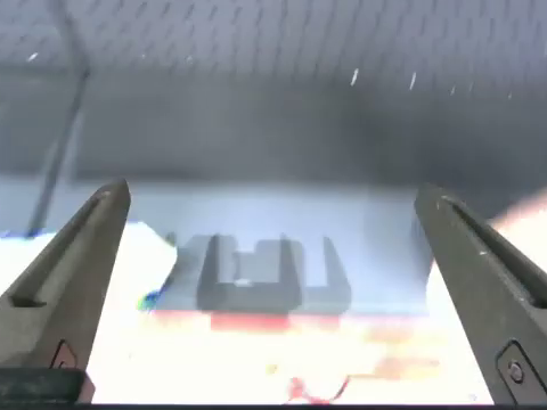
The camera sees the spot at pixel (375, 242) at a depth of 38 cm.
The spot at pixel (266, 302) lies at a distance from the spot at pixel (80, 142) of about 27 cm.
Between the spot at pixel (80, 142) and the spot at pixel (266, 302), the one that lies farther from the camera is the spot at pixel (80, 142).
